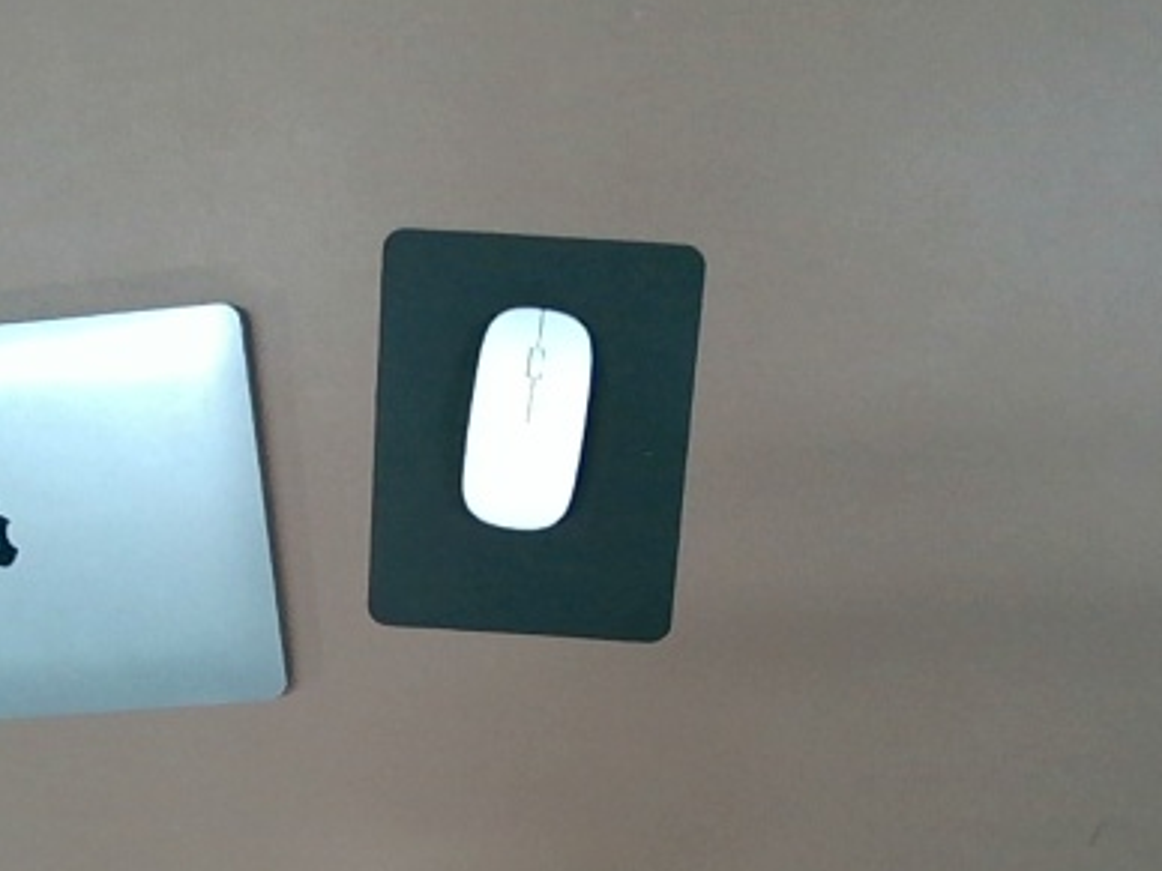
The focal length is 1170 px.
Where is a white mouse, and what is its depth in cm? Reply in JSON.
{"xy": [537, 351], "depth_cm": 58.0}
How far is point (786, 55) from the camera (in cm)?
57.0
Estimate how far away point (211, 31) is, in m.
0.57
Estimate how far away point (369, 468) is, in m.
0.62
